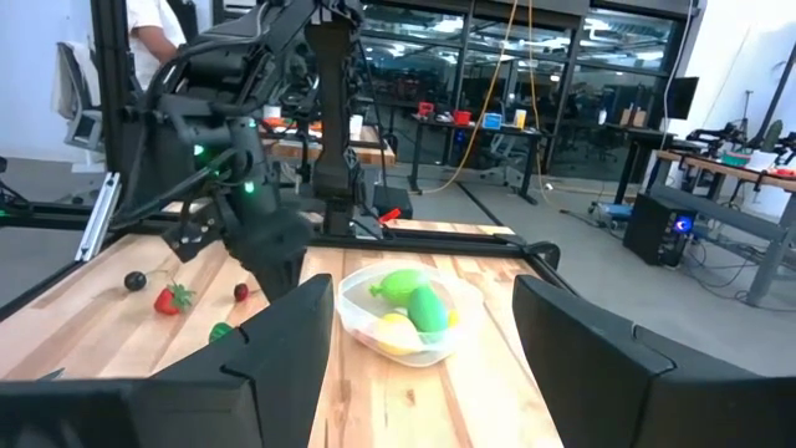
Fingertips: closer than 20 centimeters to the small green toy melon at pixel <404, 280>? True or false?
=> false
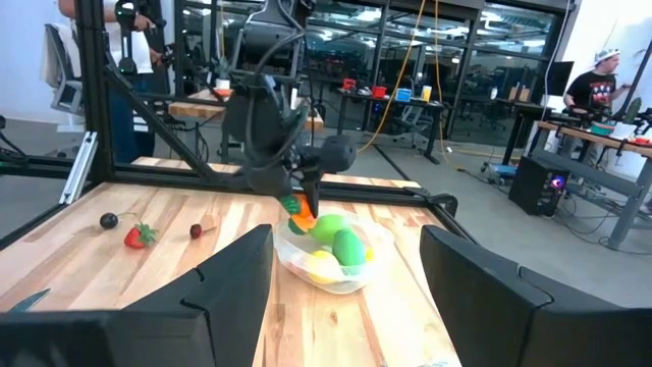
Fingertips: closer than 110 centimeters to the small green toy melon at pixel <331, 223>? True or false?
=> true
